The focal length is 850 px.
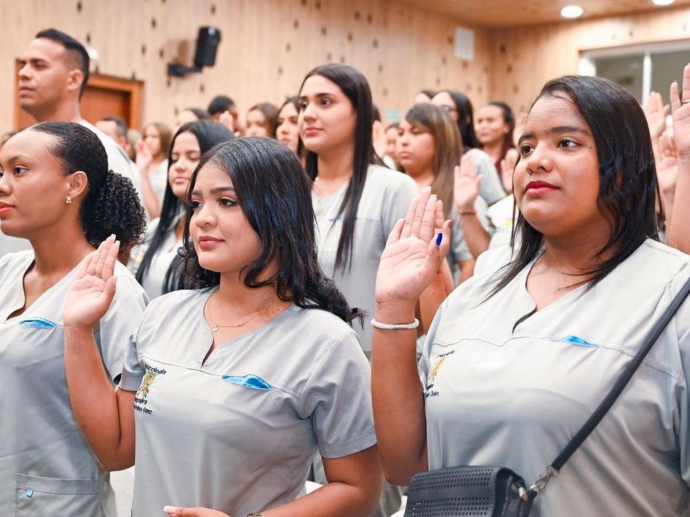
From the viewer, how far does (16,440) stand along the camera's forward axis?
2023 mm

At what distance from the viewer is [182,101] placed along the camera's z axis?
8152mm

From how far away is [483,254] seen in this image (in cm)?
231

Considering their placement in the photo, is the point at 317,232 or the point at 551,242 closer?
the point at 551,242

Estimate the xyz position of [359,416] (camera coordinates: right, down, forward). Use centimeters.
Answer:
(3, 30, 165)

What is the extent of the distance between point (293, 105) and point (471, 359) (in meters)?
3.13

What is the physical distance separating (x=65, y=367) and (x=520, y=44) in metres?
10.4

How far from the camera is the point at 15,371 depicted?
6.60ft

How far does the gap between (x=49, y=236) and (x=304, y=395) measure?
3.10ft

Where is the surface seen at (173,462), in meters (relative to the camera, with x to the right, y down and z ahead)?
(-0.33, 0.39, 1.63)

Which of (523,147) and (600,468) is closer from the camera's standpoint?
(600,468)

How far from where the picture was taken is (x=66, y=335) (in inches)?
73.6

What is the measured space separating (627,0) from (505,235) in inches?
307

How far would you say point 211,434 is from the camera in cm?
159

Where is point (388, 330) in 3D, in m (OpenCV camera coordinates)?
(0.08, 0.13, 1.51)

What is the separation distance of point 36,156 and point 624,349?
1572 mm

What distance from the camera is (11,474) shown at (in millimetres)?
2029

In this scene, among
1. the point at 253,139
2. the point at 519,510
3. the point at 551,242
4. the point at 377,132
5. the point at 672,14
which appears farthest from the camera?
the point at 672,14

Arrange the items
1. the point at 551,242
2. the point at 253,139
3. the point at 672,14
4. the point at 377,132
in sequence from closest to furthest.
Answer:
the point at 551,242 → the point at 253,139 → the point at 377,132 → the point at 672,14

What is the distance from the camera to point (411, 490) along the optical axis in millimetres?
1401

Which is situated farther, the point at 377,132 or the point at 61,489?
the point at 377,132

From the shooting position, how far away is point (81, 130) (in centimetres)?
232

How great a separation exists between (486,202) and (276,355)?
2.99 metres
